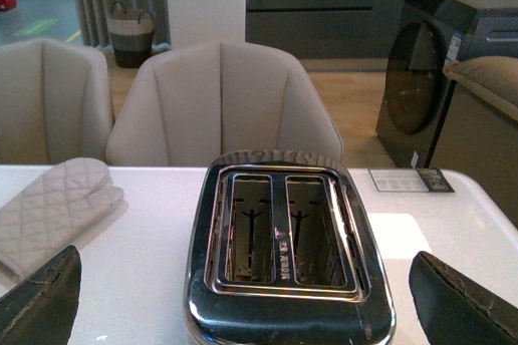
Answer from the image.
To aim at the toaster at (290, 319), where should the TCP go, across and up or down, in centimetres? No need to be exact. The move is 4 centimetres right and 15 centimetres down.
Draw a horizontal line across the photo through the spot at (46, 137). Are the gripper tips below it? Yes.
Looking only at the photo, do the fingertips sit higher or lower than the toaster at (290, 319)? The fingertips are higher in the photo.
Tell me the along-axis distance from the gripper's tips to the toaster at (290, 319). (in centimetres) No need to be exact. About 11 centimetres.
